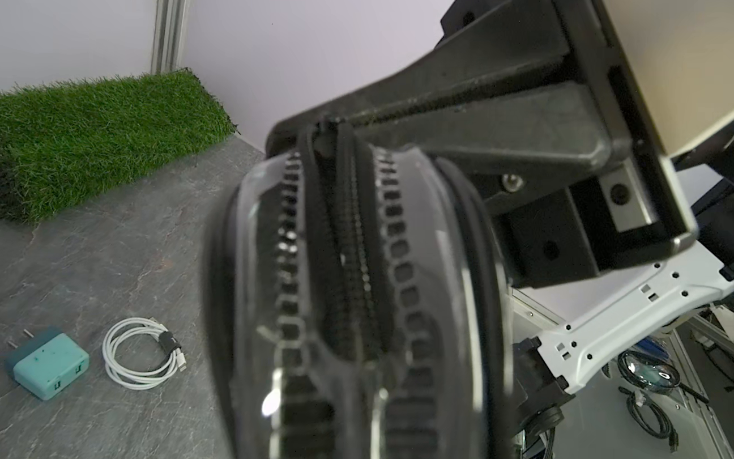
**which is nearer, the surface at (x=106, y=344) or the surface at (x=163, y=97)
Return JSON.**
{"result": "surface at (x=106, y=344)"}

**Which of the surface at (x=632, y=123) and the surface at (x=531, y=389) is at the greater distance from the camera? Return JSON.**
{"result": "surface at (x=531, y=389)"}

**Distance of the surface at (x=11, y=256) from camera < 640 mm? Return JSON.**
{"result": true}

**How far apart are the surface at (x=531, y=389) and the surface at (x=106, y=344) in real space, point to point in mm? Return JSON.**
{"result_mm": 431}

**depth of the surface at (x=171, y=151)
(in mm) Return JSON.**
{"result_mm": 600}

